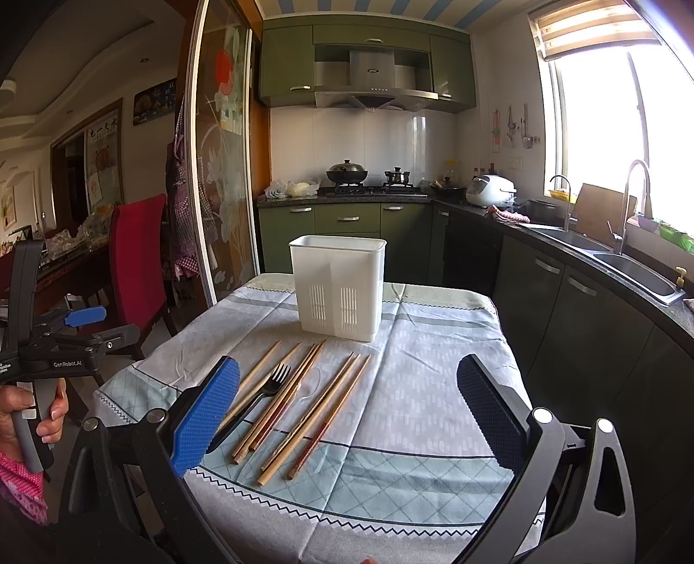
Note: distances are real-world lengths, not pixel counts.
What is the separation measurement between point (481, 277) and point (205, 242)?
1317 mm

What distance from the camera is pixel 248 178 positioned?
1580 mm

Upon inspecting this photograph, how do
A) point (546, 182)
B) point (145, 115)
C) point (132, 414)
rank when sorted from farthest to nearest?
point (145, 115), point (546, 182), point (132, 414)

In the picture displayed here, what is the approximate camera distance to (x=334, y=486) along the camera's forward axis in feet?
0.673

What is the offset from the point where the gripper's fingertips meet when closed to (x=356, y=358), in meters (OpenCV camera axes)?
(0.016, 0.070, 0.258)

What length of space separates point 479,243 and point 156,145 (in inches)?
115.61

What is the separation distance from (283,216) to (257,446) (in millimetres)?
1722

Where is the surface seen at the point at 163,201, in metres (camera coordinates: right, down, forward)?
(-0.880, -0.412, 1.030)

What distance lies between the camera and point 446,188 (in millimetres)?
1816

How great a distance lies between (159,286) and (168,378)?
1.075 m

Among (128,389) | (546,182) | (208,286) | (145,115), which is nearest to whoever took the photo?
(128,389)

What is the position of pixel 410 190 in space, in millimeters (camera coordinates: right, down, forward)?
(529, -777, 2019)

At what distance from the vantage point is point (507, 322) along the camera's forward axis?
3.373ft

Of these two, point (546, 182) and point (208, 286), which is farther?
point (546, 182)

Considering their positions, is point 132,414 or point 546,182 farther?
point 546,182

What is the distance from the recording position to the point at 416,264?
202.1 centimetres

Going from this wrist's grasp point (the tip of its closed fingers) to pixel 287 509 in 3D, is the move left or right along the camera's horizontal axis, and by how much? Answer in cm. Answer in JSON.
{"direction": "left", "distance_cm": 5.4}

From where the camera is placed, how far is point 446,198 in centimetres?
183.5

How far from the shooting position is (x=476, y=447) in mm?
231

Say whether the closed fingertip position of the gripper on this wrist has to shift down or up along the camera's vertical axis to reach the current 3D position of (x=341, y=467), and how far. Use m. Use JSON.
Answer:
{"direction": "down", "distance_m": 0.147}

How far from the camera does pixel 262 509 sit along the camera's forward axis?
17.4 centimetres

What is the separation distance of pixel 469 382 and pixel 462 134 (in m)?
2.575

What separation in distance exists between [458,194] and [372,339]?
6.000 ft

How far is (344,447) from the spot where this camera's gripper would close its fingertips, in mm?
182

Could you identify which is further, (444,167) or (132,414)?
(444,167)

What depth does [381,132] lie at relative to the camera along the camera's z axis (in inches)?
81.61

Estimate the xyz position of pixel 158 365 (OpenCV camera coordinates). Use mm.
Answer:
(-315, 133, 357)
